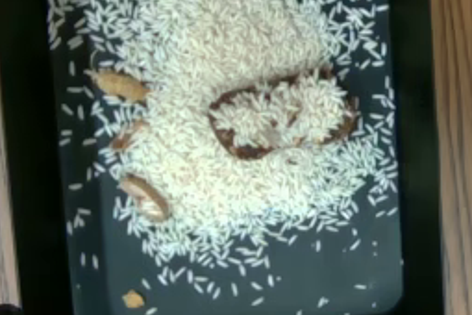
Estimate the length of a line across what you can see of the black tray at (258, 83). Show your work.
True size ≈ 20.8 cm
Opposite edges: (4, 98), (429, 74)
Apparent size = √((429 − 4)² + (98 − 74)²) = 426 px
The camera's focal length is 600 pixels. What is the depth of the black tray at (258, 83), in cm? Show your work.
Depth = focal length × true size ÷ apparent size = 600 × 20.8 ÷ 426 = 29.3 cm
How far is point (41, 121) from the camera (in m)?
0.287
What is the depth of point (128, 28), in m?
0.290
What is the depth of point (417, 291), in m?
0.315
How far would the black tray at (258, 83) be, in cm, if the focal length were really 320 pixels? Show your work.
Depth = focal length × true size ÷ apparent size = 320 × 20.8 ÷ 426 = 15.6 cm
